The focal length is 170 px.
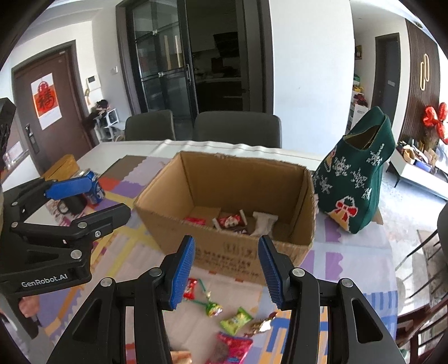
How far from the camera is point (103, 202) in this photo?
45.6cm

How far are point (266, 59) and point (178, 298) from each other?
1350 millimetres

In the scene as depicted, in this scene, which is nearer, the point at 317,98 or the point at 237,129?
the point at 237,129

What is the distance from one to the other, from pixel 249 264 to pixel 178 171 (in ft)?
0.694

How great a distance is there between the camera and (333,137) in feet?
3.761

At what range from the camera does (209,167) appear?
0.313m

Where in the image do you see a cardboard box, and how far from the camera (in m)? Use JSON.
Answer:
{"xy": [224, 252], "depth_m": 0.203}

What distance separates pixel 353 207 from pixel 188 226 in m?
0.305

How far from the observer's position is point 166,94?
4.954ft

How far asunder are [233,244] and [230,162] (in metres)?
0.153

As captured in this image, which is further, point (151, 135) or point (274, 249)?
point (151, 135)

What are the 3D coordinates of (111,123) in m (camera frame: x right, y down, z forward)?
(-1.435, -0.864, 1.664)

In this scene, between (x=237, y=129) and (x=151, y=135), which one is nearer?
(x=237, y=129)

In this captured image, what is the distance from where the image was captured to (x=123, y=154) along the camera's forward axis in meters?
0.712

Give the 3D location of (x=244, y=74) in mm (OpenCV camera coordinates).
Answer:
(162, -1064, 1283)

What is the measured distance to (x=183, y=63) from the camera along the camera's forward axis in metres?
1.229

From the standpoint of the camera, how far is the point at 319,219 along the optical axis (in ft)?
1.161

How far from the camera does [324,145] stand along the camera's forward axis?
122.5cm
